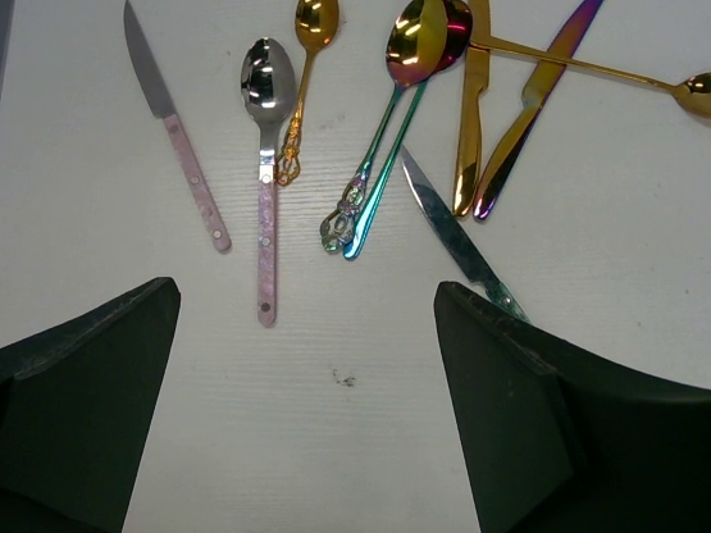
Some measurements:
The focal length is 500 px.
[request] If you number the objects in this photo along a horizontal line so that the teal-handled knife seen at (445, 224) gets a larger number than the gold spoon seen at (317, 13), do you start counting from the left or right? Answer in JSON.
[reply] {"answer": "left"}
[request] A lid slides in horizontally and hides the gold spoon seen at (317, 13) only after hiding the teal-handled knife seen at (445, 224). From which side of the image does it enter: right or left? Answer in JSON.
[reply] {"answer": "right"}
